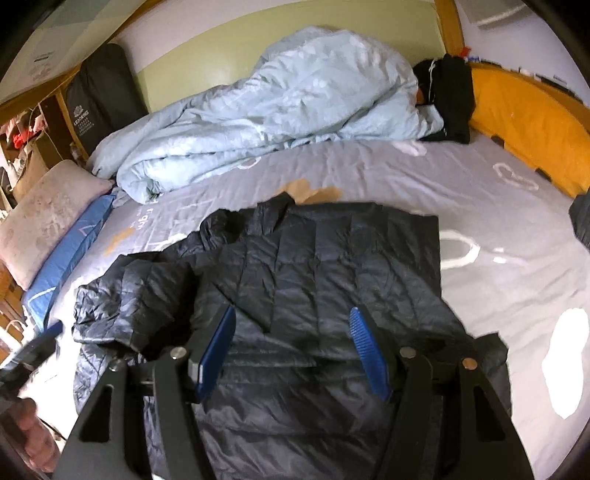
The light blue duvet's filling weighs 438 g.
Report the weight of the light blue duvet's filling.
438 g
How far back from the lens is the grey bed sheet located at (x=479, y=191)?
approx. 29.5 cm
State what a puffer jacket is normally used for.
It is worn to keep the body warm in cold weather.
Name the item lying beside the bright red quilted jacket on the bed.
The quilted jacket is black, not red.
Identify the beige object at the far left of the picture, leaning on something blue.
A pillow or cushion.
